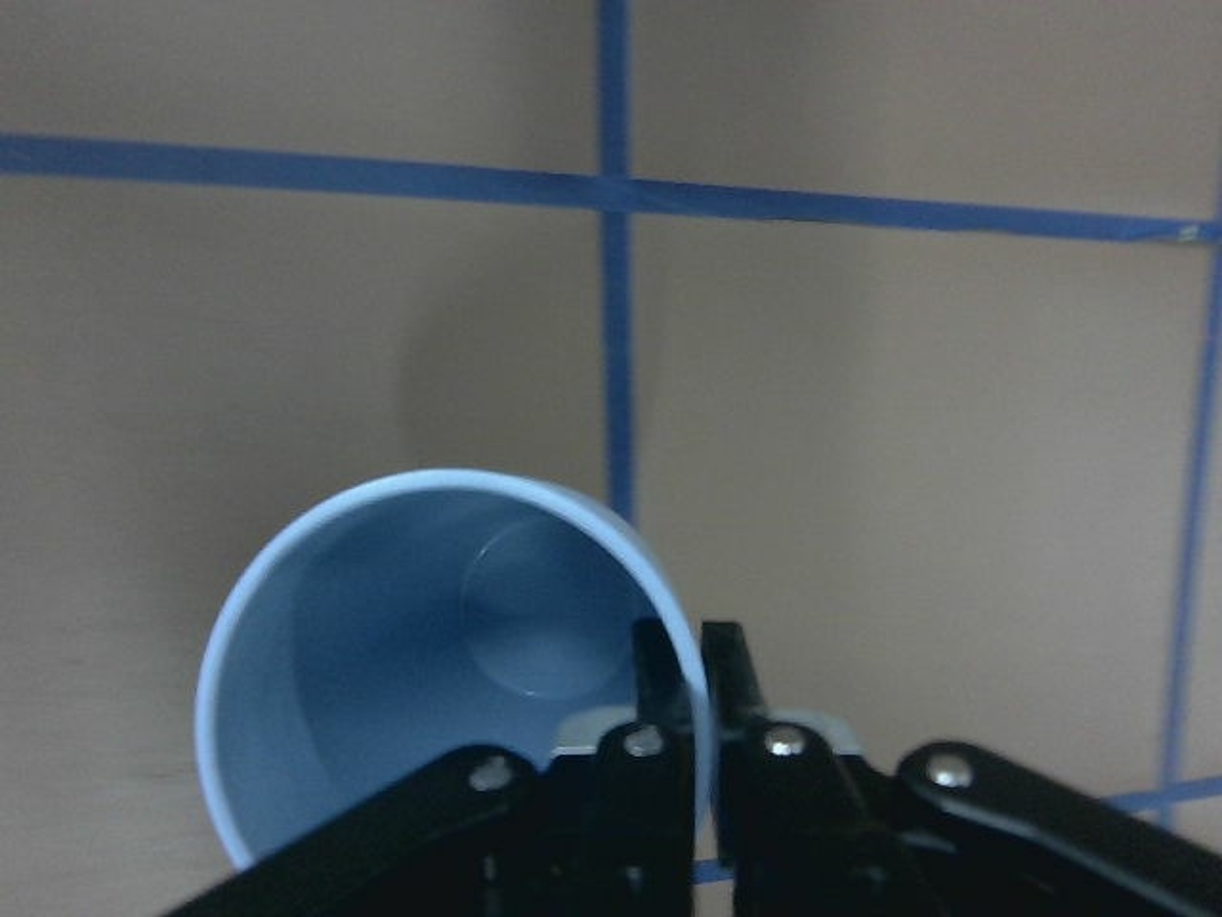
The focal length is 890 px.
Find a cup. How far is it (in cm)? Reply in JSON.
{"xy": [440, 610], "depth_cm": 22.0}
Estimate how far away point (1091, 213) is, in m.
0.32
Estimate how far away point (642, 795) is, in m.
0.10
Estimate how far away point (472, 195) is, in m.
0.26
